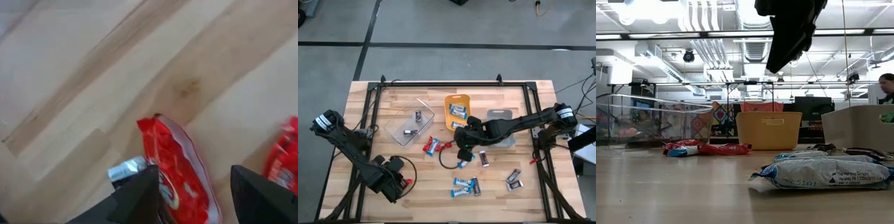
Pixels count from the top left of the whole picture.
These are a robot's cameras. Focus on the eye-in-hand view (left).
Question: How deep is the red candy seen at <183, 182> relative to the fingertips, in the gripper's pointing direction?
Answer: 3.4cm

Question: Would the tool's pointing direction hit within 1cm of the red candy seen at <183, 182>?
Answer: no

